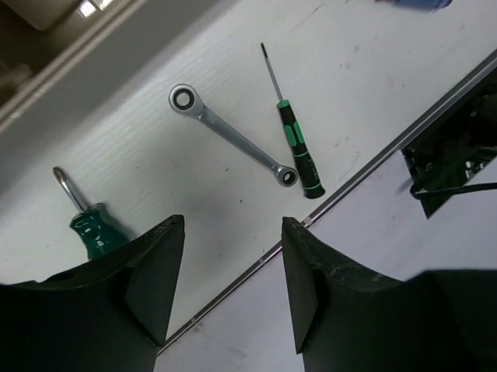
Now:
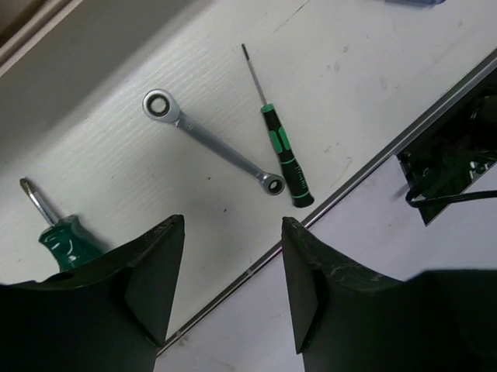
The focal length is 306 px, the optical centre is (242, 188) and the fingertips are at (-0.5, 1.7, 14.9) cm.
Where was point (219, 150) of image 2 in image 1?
[238, 143]
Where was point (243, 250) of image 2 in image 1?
[257, 239]
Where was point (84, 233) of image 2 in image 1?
[110, 220]
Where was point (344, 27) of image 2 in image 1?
[355, 28]
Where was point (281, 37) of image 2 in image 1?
[297, 37]
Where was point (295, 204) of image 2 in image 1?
[307, 196]
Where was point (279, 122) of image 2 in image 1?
[294, 117]
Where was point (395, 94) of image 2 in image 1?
[401, 92]
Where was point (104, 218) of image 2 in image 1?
[128, 207]
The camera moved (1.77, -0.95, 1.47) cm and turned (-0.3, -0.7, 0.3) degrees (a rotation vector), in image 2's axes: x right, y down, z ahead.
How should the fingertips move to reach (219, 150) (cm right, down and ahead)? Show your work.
In image 1: (238, 143)
Lens distortion: small
Corrected for the turn = (238, 143) rotated by (0.3, 0.7, -0.3) degrees = (241, 141)
Disparity in x = 241 − 219 = 22 px
Pixels from centre = 241 − 242 = -1 px
Depth = (focal length × move right − pixels from centre × move ahead) ÷ disparity = (306 × 1.77 − (-1) × 1.47) ÷ 22 = (541.62 − (-1.47)) ÷ 22 = 543.09 ÷ 22 = 24.7 cm
Right of the camera = (x − centre x) × depth ÷ focal length = (219 − 242) × 24.7 ÷ 306 = -1.9 cm
Down from the camera = (y − centre y) × depth ÷ focal length = (150 − 188) × 24.7 ÷ 306 = -3.1 cm
From the fingertips = (right, down, depth) − fingertips = (-1.9, -3.1, 24.7) − (-0.5, 1.7, 14.9) = (-1.4, -4.8, 9.8) cm
Between the fingers? no
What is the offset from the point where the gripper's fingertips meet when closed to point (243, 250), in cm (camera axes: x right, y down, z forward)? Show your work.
In image 1: (257, 239)
Lens distortion: small
Corrected for the turn = (257, 239) rotated by (0.3, 0.7, -0.3) degrees = (261, 237)
Disparity in x = 261 − 243 = 18 px
Pixels from centre = 261 − 242 = 19 px
Depth = (focal length × move right − pixels from centre × move ahead) ÷ disparity = (306 × 1.77 − 19 × 1.47) ÷ 18 = (541.62 − 27.93) ÷ 18 = 513.69 ÷ 18 = 28.5 cm
Right of the camera = (x − centre x) × depth ÷ focal length = (243 − 242) × 28.5 ÷ 306 = 0.1 cm
Down from the camera = (y − centre y) × depth ÷ focal length = (250 − 188) × 28.5 ÷ 306 = 5.8 cm
From the fingertips = (right, down, depth) − fingertips = (0.1, 5.8, 28.5) − (-0.5, 1.7, 14.9) = (0.6, 4.1, 13.6) cm
Between the fingers? no
